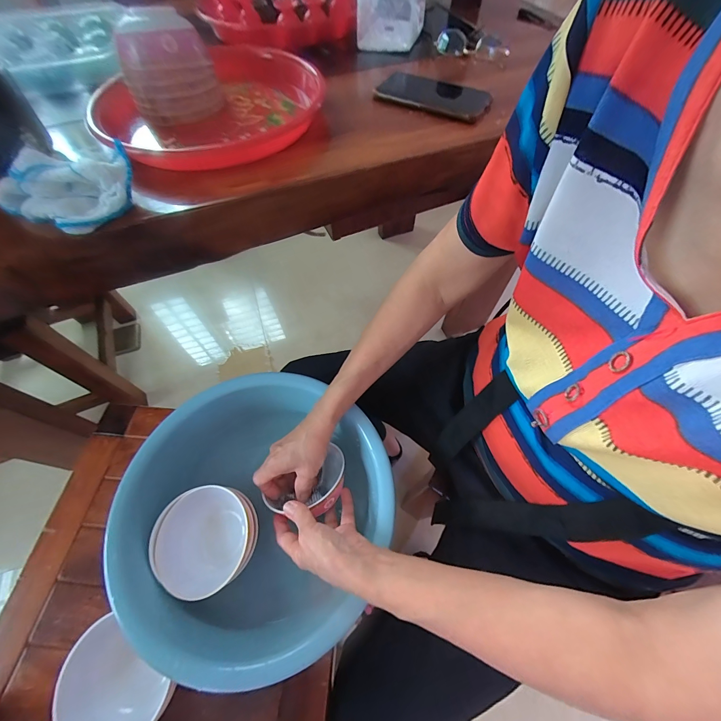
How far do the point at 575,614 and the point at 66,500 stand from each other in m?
0.635

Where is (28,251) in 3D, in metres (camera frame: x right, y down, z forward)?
(-0.329, -0.108, 0.312)

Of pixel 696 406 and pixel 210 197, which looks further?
pixel 210 197

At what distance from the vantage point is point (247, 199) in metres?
0.349

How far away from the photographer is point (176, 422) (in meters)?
0.411

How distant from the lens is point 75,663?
33.7 centimetres

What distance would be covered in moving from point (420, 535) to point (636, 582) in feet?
1.805

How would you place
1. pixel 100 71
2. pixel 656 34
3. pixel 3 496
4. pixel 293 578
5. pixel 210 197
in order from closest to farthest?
pixel 656 34 < pixel 210 197 < pixel 293 578 < pixel 100 71 < pixel 3 496

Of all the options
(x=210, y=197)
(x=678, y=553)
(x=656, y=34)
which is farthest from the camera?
(x=210, y=197)

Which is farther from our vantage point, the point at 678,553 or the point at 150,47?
the point at 150,47

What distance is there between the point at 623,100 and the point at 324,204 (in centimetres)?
28.9

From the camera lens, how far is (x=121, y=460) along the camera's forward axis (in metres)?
0.499

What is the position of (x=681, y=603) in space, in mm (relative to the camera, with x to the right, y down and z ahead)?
(199, 150, 194)

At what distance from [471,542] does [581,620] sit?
176mm

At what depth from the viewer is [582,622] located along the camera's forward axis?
0.216 m

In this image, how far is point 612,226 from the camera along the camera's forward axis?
0.209 meters

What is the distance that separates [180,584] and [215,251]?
390 millimetres

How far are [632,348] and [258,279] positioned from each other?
3.814 ft

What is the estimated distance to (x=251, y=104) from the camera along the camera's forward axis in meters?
0.455

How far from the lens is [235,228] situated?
370 millimetres

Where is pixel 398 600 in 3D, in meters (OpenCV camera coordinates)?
(0.033, 0.205, 0.268)

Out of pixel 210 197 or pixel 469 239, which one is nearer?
pixel 469 239

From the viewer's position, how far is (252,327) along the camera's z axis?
148.2cm
